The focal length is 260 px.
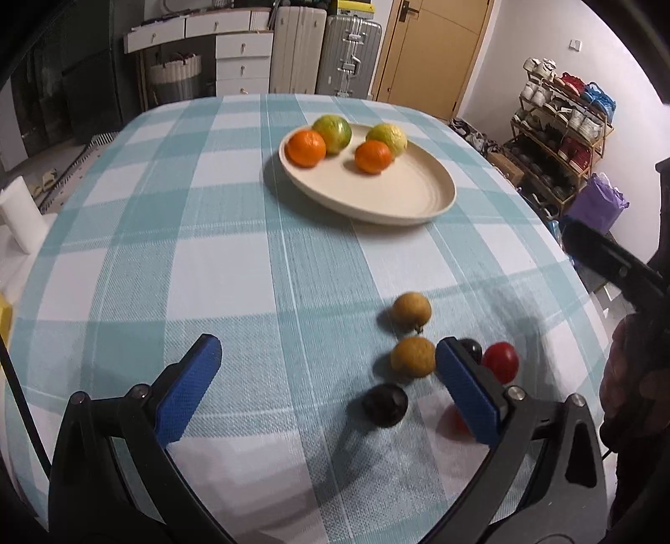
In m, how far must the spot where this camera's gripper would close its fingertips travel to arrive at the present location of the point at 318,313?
0.062

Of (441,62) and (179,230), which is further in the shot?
(441,62)

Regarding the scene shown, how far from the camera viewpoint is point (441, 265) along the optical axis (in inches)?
9.73

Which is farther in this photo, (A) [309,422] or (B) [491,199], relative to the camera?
(B) [491,199]

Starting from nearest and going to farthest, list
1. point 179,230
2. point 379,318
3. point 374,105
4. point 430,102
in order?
point 379,318 < point 179,230 < point 374,105 < point 430,102

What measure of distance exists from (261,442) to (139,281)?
16.4 centimetres

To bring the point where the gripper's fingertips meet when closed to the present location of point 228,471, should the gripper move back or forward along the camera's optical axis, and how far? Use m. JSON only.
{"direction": "back", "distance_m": 0.022}

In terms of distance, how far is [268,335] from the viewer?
0.174 metres

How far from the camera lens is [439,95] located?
217.2cm

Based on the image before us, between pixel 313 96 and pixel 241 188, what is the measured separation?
0.419 metres

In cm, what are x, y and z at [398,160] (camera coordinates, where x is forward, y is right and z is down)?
(35.6, 10.3, -15.3)

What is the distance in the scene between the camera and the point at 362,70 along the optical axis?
1.496 meters

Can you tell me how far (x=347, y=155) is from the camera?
0.339m

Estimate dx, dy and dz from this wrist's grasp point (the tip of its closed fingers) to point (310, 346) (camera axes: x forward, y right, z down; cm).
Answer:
(4.3, -1.3, 2.4)

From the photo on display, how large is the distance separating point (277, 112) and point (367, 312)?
430mm

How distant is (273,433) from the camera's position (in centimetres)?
13.1

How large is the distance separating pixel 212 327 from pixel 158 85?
6.916 feet

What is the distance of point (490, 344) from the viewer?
19.6cm

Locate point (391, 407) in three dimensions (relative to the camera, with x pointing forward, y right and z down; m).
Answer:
(0.132, 0.037, 0.086)

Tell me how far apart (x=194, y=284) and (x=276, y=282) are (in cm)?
6.9

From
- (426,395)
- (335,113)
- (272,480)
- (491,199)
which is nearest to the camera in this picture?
(272,480)

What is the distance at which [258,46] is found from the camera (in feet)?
4.135

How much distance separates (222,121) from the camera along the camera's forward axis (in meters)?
0.388

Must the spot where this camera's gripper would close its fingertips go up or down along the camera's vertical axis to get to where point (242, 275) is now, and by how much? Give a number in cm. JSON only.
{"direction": "up", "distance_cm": 2.4}

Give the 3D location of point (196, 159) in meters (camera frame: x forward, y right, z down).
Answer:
(0.301, -0.184, -0.143)

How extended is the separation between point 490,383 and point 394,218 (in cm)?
18.5

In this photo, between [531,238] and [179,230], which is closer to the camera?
[179,230]
